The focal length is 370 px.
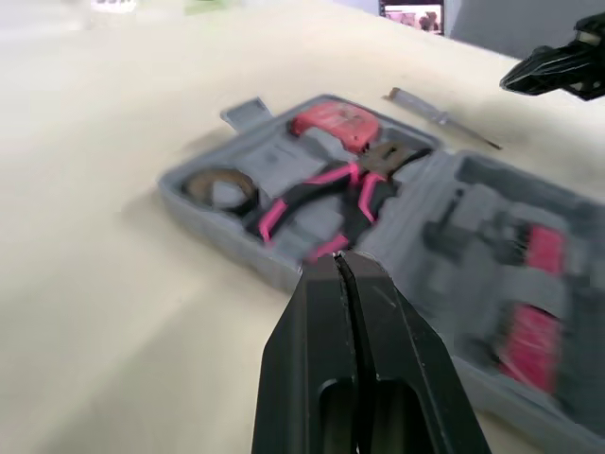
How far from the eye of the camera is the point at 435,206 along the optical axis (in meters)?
0.222

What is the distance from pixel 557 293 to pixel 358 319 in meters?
0.161

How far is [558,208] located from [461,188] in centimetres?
7.0

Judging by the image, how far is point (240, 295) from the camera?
6.82 inches

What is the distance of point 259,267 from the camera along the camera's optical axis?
0.176 m

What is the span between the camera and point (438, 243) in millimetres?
208

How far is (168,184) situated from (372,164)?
5.00 inches

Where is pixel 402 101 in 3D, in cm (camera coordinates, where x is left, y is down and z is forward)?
(-10.1, -13.3, 39.2)

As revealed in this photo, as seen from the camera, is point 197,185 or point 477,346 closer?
point 477,346

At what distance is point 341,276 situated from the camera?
0.259 ft

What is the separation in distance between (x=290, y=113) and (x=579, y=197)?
0.693 feet

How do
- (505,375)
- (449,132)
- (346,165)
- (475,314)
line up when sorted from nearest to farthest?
(505,375) < (475,314) < (346,165) < (449,132)

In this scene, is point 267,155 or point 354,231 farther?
point 267,155

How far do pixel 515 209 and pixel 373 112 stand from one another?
13.2cm

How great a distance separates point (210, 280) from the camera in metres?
0.177

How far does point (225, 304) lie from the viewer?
16.9 centimetres

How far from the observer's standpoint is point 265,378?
6.2 cm

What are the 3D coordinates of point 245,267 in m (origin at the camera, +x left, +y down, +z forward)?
(0.029, 0.019, 0.182)

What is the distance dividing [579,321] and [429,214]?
0.090m

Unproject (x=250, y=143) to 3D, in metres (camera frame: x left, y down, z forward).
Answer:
(0.039, -0.059, 0.261)

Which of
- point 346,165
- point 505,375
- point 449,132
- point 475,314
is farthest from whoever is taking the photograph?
point 449,132

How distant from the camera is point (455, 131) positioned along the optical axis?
1.170 ft

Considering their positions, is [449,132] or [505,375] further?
[449,132]
